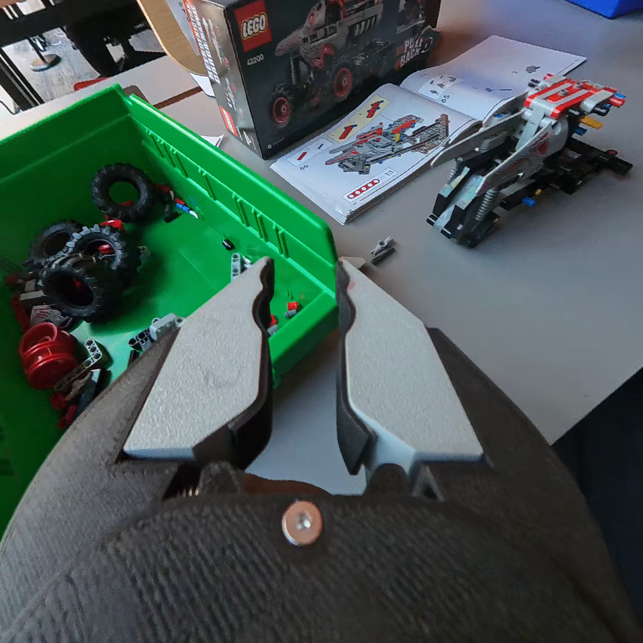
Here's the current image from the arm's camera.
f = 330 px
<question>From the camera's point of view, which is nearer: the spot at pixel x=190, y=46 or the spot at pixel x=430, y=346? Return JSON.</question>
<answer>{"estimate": "spot at pixel x=430, y=346"}</answer>
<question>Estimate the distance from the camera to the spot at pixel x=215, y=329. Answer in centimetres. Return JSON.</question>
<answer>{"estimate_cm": 9.3}</answer>
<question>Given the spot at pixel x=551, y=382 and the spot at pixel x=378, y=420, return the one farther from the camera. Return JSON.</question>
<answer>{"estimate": "spot at pixel x=551, y=382"}</answer>
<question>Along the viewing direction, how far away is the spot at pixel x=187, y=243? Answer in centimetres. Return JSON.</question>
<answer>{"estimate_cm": 30.8}</answer>
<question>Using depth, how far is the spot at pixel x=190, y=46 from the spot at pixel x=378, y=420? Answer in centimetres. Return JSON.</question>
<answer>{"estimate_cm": 45.2}</answer>
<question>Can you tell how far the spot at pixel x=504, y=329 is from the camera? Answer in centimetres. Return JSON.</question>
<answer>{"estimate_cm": 24.3}</answer>
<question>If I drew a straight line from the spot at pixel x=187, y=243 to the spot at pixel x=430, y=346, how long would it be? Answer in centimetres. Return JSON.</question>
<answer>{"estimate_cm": 28.3}</answer>
